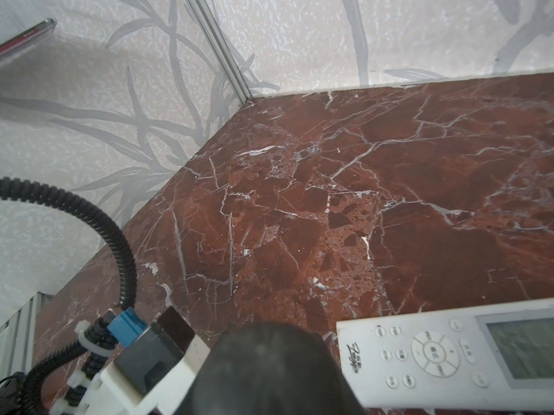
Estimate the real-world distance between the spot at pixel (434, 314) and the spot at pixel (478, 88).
0.307 m.
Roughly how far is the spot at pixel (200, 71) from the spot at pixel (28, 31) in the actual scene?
0.361 m.
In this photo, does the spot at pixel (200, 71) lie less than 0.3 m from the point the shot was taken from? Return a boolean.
False
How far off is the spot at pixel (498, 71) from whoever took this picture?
0.351 m.
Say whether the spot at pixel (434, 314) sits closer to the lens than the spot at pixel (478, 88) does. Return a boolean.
True
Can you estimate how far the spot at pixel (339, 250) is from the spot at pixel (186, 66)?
0.625 m.
